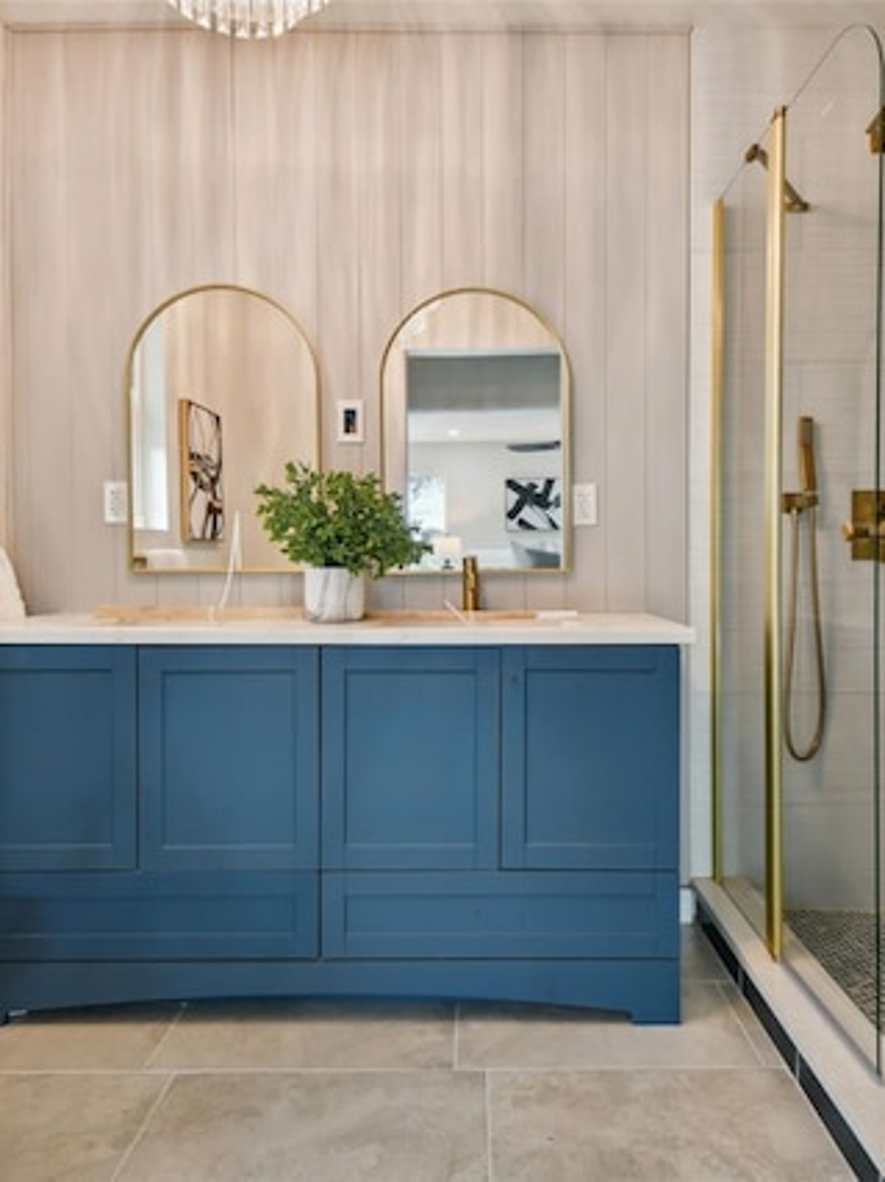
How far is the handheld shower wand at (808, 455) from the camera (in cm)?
182.2
